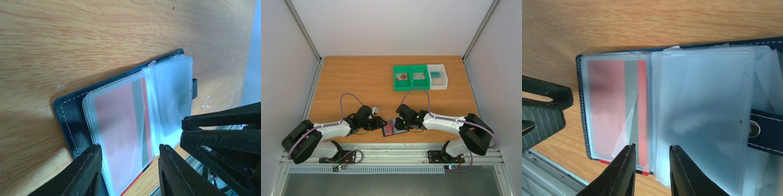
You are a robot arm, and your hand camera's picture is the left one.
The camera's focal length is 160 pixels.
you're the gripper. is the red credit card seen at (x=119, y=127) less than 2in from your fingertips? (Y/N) Y
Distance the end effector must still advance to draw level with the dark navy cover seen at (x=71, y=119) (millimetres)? About 10mm, forward only.
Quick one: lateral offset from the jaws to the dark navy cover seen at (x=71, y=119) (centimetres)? 3.6cm left, more or less.
